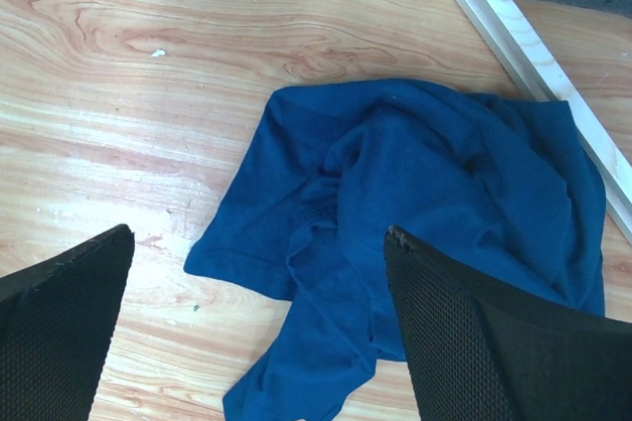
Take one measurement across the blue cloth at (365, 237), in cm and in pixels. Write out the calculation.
Actual size ~ 27.3 cm
Opposite edges: (218, 278), (598, 174)
Apparent size = sqrt((598 - 218)**2 + (278 - 174)**2) = 394 px
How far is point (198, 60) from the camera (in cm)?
33.2
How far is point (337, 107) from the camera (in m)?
0.297
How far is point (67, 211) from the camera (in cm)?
35.9
